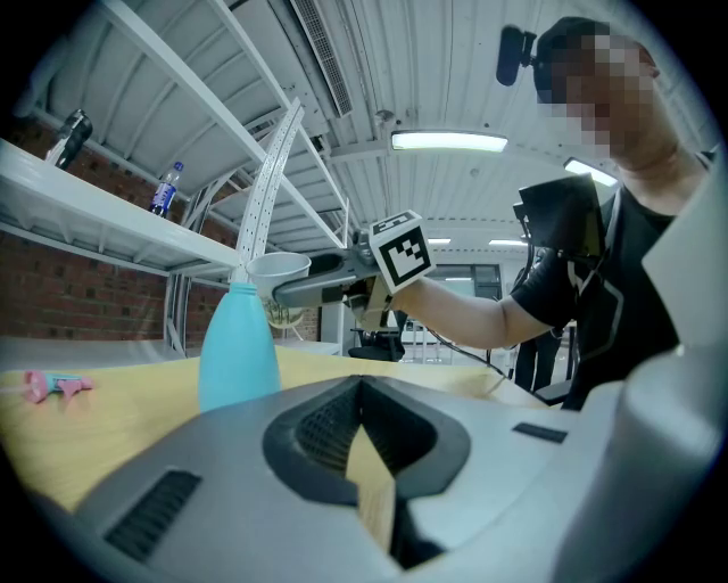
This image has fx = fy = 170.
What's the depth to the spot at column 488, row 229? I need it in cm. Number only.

311.3

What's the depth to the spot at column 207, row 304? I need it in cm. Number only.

85.9

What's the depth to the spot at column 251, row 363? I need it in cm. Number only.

12.9

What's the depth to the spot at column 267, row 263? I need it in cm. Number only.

21.5

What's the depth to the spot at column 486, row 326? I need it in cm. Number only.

24.7

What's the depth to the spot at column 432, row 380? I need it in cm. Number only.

28.3

